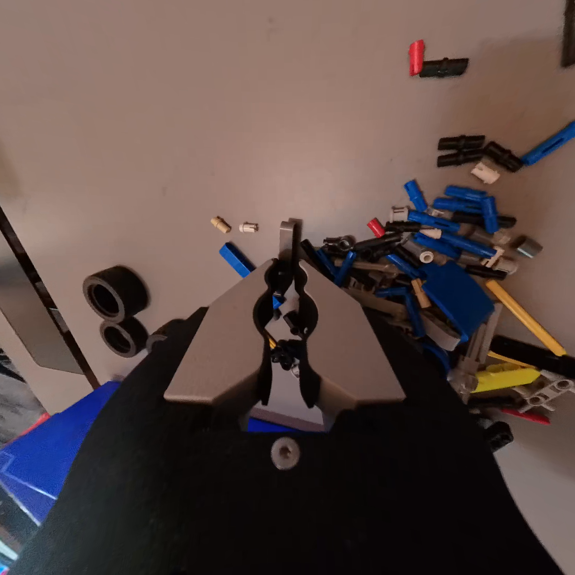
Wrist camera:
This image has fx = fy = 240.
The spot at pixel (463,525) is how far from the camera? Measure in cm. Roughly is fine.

4 centimetres

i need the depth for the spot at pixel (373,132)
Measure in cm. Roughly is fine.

11 centimetres

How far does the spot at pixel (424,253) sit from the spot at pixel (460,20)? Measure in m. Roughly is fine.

0.09 metres

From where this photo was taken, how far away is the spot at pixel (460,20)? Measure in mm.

91 millimetres

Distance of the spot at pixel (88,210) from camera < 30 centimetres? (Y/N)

Y

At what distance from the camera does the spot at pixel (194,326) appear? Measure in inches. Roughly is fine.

3 inches

